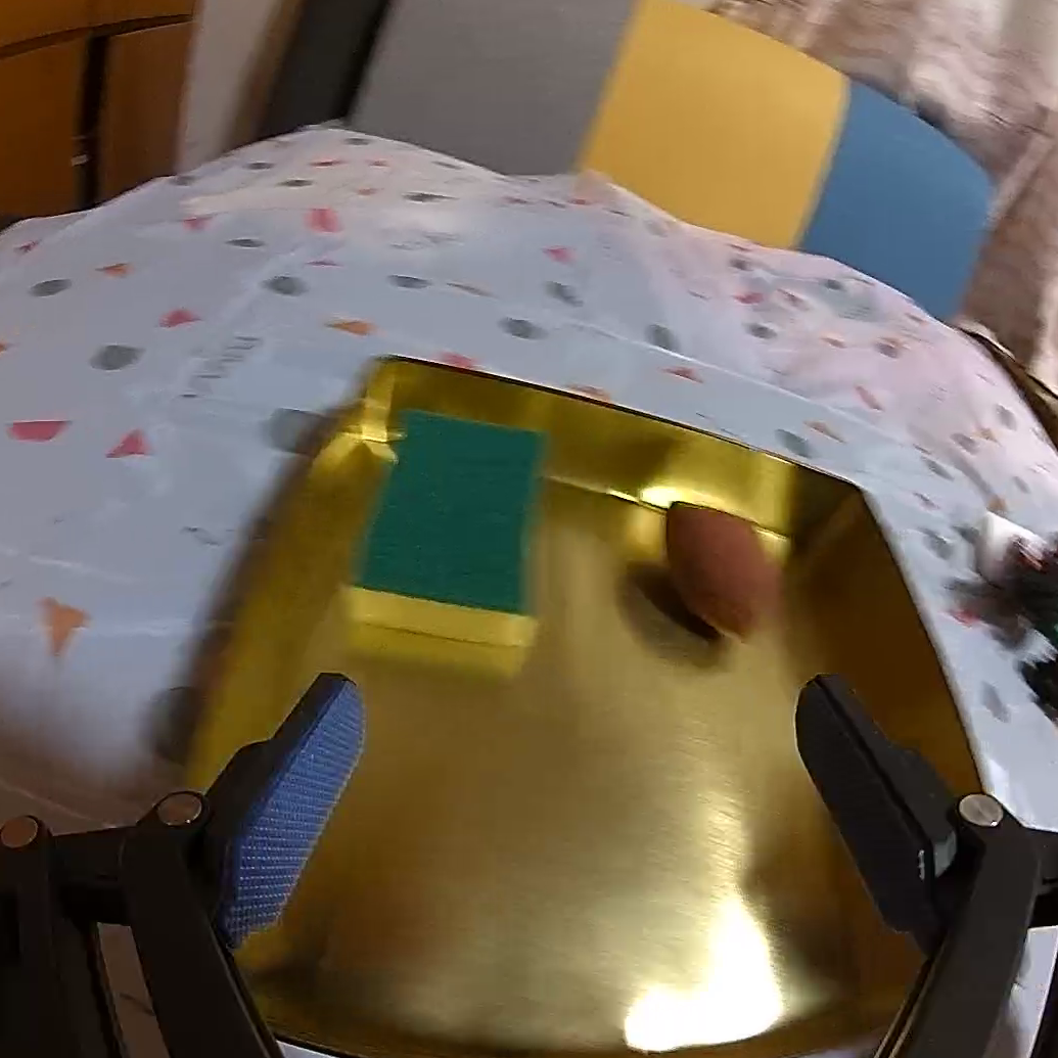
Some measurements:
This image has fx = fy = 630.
**In three-dimensional space, how far apart are the green-and-yellow sponge at pixel (456, 531) and the gold tray at pixel (596, 934)? Reply in plain English.**
Around 16.0 centimetres.

**Who's closer to the camera, the green-and-yellow sponge or the gold tray? Reply in plain English.**
The gold tray, by the look of it.

**What's the green-and-yellow sponge's width? Reply in plain English.**
My estimate is 6.3 centimetres.

